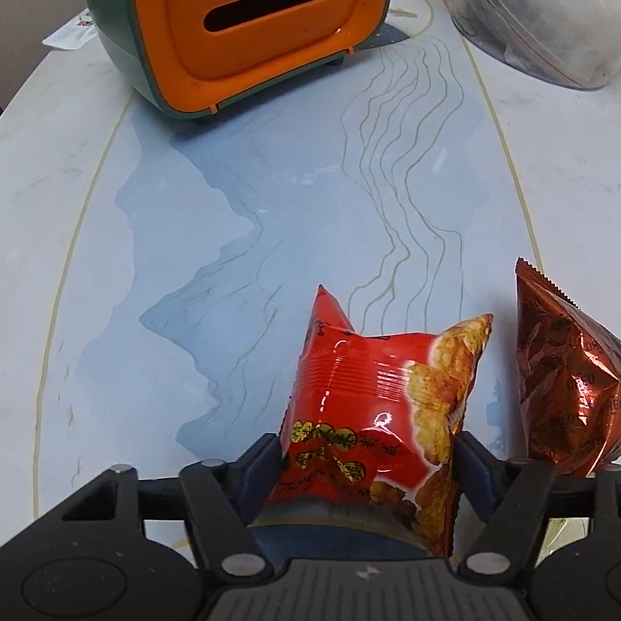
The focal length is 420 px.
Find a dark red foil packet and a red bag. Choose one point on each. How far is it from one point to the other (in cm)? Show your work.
Dark red foil packet: at (582, 389), depth ≈ 15.0 cm
Red bag: at (375, 412), depth ≈ 13.1 cm
Gap in the image plane ≈ 8.3 cm
Depth gap = 15.0 - 13.1 = 1.9 cm
Distance = √(gap in the image plane² + depth gap²) = √(8.3² + 1.9²) = 8.5 cm
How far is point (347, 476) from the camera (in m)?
0.13
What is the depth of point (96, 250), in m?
0.21
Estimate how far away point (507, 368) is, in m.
0.21
